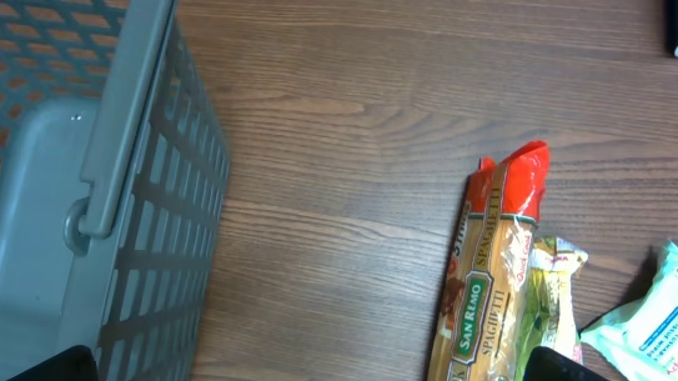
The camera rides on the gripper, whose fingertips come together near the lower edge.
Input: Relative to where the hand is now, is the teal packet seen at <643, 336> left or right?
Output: right
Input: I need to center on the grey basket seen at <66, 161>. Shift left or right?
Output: left
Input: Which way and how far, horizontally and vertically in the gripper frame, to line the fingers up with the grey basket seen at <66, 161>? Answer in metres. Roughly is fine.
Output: 0.26 metres left, then 0.06 metres down
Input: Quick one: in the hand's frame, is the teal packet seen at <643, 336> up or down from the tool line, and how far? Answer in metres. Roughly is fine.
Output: 0.17 metres down
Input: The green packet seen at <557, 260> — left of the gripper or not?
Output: no
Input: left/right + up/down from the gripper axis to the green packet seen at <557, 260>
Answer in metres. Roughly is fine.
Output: 0.22 metres right, then 0.11 metres down
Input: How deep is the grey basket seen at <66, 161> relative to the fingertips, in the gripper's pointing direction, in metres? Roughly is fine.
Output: 0.36 metres
